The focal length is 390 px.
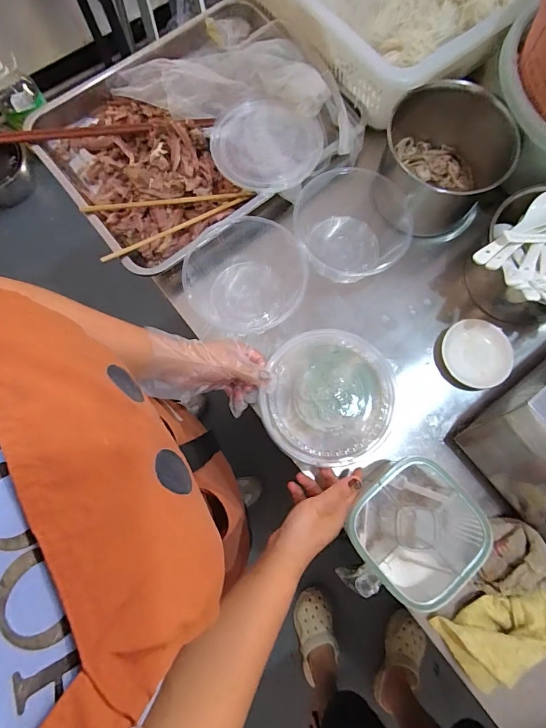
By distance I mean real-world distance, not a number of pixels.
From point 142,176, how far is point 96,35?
4.903ft

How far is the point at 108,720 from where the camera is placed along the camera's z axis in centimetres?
15.4

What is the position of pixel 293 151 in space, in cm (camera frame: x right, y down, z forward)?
(3.2, -31.9, 57.8)

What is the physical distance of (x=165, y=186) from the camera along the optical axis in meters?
0.578

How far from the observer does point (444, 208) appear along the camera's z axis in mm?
565

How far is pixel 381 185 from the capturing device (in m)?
0.586

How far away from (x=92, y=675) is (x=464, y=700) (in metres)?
1.300

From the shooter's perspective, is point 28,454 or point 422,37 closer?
point 28,454

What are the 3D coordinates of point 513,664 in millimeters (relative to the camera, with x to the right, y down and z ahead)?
(266, 332, 431)

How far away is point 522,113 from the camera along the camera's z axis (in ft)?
1.648

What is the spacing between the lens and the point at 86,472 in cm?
20.0

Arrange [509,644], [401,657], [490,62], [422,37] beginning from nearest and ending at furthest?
1. [509,644]
2. [422,37]
3. [490,62]
4. [401,657]

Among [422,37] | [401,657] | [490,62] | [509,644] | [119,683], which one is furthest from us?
[401,657]

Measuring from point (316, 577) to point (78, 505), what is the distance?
1.246m

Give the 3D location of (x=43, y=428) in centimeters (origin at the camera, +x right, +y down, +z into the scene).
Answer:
(-11.3, 3.2, 19.4)

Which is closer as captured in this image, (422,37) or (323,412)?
(323,412)

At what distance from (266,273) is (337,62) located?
35.3 cm

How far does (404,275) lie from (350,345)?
7.42 inches

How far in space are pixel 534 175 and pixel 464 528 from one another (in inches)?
19.25

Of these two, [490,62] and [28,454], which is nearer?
[28,454]

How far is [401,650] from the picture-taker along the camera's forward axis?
1.083 meters

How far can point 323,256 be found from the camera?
1.940ft

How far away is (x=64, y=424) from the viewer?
204mm
